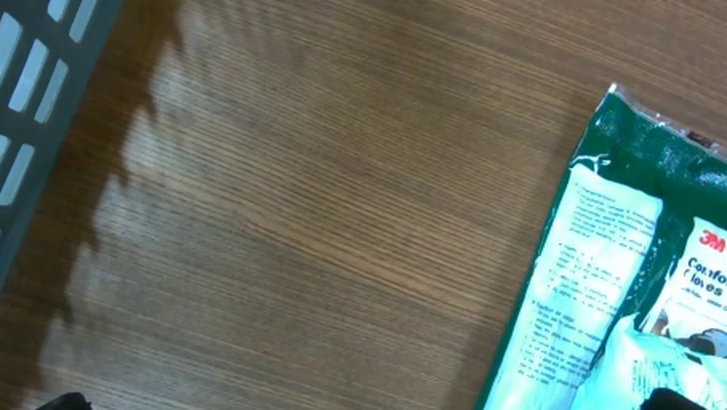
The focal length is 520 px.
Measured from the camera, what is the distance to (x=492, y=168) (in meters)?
0.284

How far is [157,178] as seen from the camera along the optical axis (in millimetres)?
266

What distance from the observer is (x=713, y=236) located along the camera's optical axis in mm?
277

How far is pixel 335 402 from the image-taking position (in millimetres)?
264

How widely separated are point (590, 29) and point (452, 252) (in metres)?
0.150

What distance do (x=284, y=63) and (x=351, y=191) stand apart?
0.076m

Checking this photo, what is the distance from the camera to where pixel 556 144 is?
289mm

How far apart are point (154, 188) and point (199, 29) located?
85 millimetres

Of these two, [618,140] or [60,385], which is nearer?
[60,385]

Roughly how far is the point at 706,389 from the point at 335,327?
0.198 m

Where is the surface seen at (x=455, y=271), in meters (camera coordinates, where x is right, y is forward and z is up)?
(0.049, 0.277, -0.036)

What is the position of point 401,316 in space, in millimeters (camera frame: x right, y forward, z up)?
(20, 272, -59)

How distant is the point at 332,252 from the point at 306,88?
8.7 centimetres

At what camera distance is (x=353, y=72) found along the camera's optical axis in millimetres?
281

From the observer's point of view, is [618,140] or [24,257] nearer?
[24,257]

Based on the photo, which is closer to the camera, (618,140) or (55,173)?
(55,173)

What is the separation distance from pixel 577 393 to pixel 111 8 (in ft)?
0.983

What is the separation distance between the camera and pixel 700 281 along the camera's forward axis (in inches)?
10.75

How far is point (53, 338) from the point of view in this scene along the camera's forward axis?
0.254 metres

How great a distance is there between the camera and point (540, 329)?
26.4 centimetres

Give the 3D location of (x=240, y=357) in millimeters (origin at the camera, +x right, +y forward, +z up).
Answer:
(-63, 262, -78)
